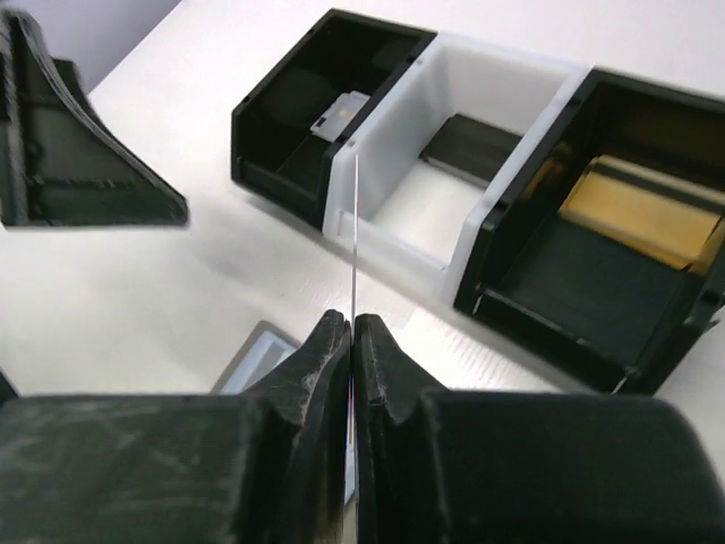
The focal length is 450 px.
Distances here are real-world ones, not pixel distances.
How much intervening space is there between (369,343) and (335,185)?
0.238m

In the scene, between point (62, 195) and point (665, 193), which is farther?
point (665, 193)

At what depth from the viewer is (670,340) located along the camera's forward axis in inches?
8.87

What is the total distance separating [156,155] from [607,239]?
0.468 m

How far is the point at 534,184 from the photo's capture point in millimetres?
280

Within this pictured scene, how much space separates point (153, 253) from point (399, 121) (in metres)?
0.273

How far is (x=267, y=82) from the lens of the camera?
386mm

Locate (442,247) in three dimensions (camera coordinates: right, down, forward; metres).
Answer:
(0.065, -0.016, 0.351)

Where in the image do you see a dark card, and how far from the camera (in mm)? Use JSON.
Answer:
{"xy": [469, 145], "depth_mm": 379}

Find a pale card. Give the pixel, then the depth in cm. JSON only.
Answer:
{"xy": [341, 112], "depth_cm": 44.1}

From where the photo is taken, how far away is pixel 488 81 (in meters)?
0.350

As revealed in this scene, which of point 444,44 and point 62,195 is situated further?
point 444,44

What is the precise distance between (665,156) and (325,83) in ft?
0.968

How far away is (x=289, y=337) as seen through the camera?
0.356 metres

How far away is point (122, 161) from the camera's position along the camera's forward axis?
239 millimetres

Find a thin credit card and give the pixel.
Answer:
(355,227)

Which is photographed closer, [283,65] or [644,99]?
[644,99]

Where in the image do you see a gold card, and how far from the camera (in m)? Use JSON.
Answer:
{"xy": [639, 211], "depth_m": 0.312}

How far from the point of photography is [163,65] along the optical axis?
59.8cm

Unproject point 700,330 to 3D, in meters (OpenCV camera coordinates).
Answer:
(0.167, 0.030, 0.215)

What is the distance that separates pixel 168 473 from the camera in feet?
0.098
